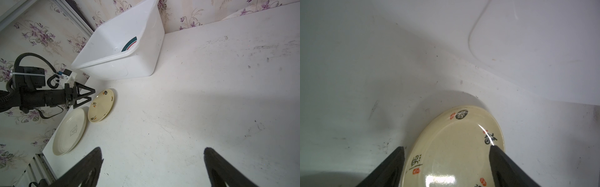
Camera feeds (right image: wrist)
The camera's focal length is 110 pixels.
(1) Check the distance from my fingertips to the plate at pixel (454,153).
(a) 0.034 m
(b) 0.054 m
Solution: (b)
